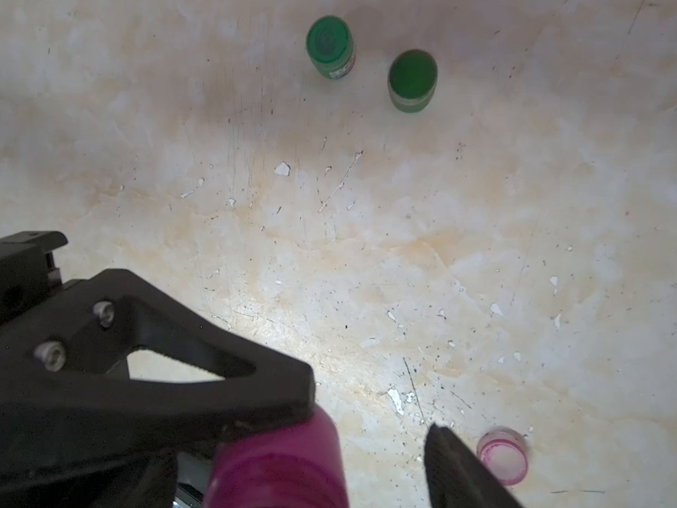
If you set aside whichever of the green jar located at (328, 44) and the magenta paint jar located at (276, 499) is farther from the camera, is the magenta paint jar located at (276, 499) what remains?
Answer:
yes
Rebuilding this photo as paper cutout layers, should the green jar located at (328, 44) be placed behind the magenta paint jar located at (276, 499)?
Answer:
yes
When handing tools across in bottom-to-top image order, which of the green jar located at (328, 44) or the magenta paint jar located at (276, 499) passes over last?
Answer:
the green jar
